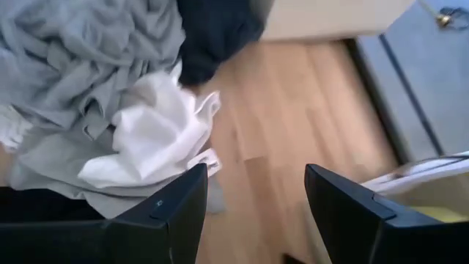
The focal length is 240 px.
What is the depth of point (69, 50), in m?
0.285
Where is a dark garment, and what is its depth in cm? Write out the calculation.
Location: (222, 25)
Edges: (183, 42), (252, 40)
Size in pixels = √((252 - 183)² + (42 - 40)²) = 69 px
True size ≈ 11.0 cm
Distance = focal length × true size / size in pixels = 240 × 11.0 / 69 = 38.3 cm
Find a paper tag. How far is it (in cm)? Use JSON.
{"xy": [214, 166], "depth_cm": 34.5}
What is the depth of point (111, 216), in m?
0.272
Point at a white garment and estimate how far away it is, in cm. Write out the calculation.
Location: (162, 120)
Edges: (114, 116), (190, 158)
Size in pixels = √((190 - 114)² + (158 - 116)²) = 87 px
True size ≈ 10.8 cm
Distance = focal length × true size / size in pixels = 240 × 10.8 / 87 = 29.8 cm
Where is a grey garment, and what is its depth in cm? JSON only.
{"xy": [82, 45], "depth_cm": 27.6}
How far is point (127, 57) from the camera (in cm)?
30.8
